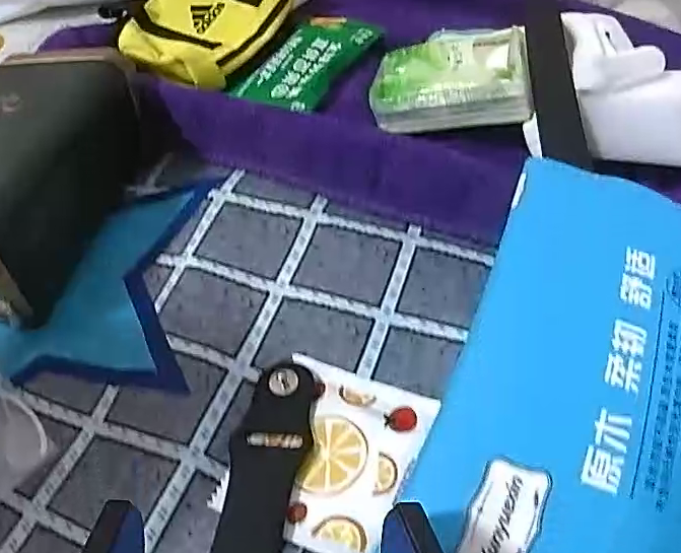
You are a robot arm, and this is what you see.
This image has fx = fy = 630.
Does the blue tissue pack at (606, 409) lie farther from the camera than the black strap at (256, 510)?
Nope.
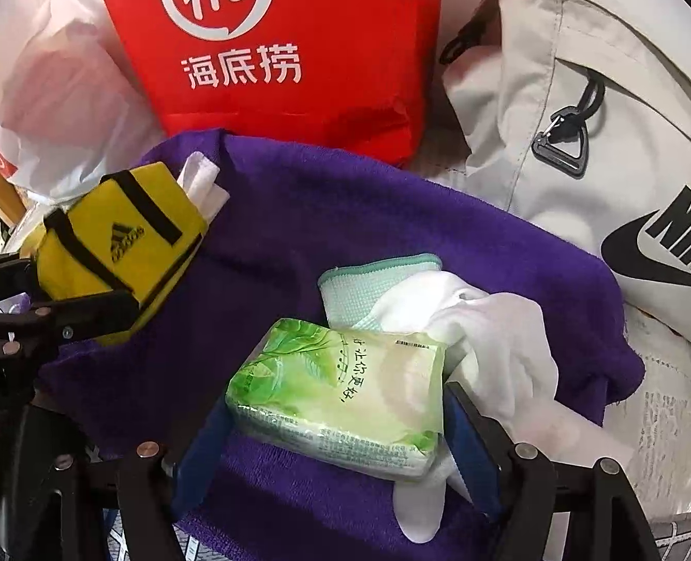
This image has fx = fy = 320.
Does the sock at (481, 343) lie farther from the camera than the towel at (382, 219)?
Nope.
